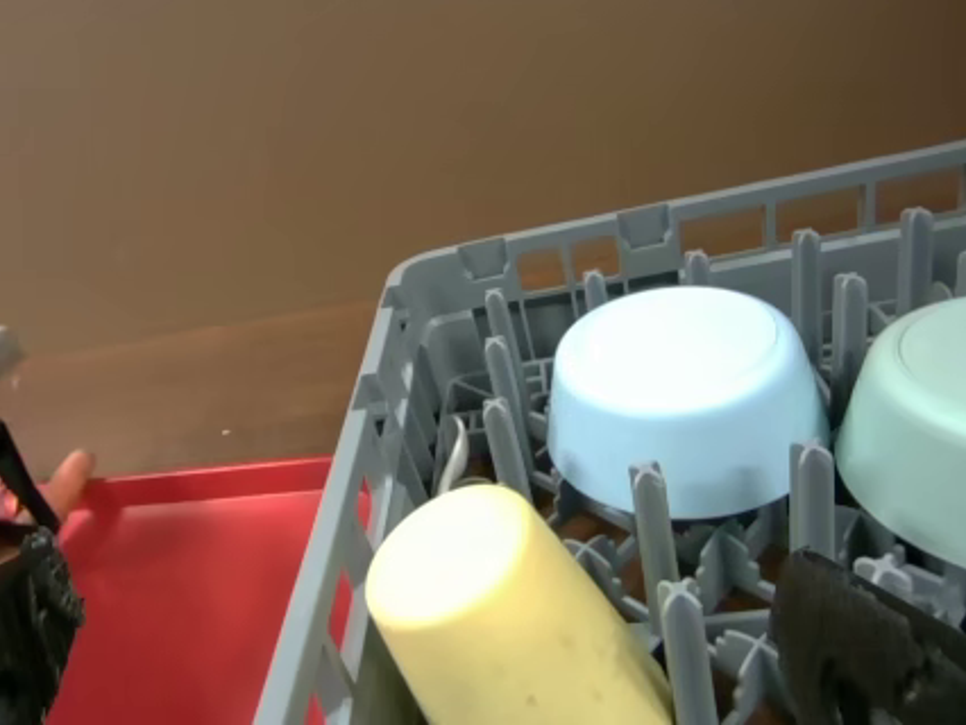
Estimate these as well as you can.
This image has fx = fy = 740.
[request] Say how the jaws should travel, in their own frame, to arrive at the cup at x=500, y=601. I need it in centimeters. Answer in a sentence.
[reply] Expressed in the hand's own frame, the displacement to the cup at x=500, y=601 is 2.0 cm to the right, 8.2 cm down and 7.6 cm forward.
